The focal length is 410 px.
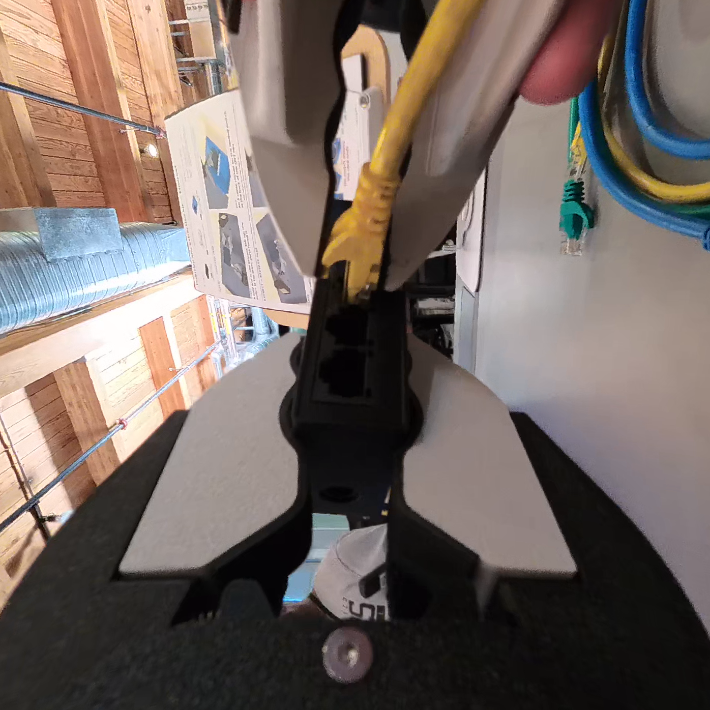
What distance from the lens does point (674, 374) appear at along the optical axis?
163 millimetres

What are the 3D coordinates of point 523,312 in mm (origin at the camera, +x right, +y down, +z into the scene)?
(142, -34, 348)

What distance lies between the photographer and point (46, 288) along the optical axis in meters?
2.17

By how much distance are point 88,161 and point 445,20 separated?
15.752ft

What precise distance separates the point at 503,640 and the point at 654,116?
8.05 inches

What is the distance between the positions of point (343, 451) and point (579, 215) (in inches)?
8.30

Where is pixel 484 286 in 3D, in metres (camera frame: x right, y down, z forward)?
(0.152, -0.079, 0.485)

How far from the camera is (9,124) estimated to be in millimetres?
2655

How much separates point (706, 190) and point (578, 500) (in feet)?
0.42

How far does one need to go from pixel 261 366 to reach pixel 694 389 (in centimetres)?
15.9

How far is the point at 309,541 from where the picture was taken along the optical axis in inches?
3.03

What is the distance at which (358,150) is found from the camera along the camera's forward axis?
45.7cm

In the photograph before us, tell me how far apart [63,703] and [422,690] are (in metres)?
0.04

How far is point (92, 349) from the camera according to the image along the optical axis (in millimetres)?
2916

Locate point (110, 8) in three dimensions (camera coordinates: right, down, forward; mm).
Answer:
(-2454, -3446, 4244)

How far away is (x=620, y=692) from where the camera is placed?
0.153 ft

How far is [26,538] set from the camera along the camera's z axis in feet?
9.59

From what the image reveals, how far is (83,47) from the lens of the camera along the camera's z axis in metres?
3.60
